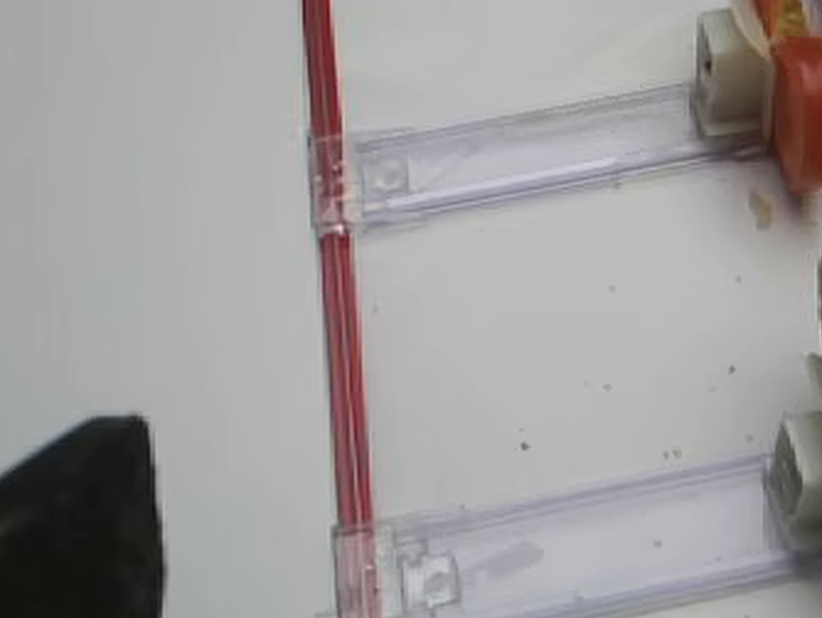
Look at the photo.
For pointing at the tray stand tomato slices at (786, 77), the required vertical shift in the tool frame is down.
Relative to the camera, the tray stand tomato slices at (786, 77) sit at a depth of 36cm.
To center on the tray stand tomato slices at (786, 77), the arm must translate right.
